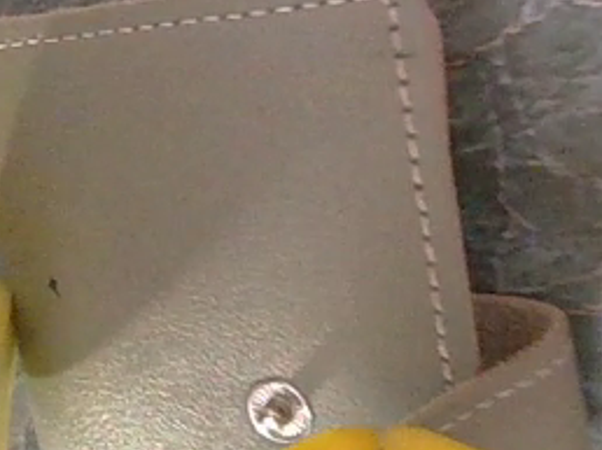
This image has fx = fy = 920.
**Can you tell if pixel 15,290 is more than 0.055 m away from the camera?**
yes

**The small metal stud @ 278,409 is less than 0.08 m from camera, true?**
no

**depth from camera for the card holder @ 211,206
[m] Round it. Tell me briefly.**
Depth: 0.11 m.

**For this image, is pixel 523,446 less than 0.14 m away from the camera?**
yes

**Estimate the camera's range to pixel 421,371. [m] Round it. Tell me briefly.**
0.11 m.

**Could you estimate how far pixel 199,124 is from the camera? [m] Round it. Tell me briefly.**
About 0.11 m from the camera.

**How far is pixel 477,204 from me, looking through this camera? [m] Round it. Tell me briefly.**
The camera is 0.12 m from pixel 477,204.

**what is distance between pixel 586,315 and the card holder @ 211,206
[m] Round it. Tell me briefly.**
Around 0.05 m.

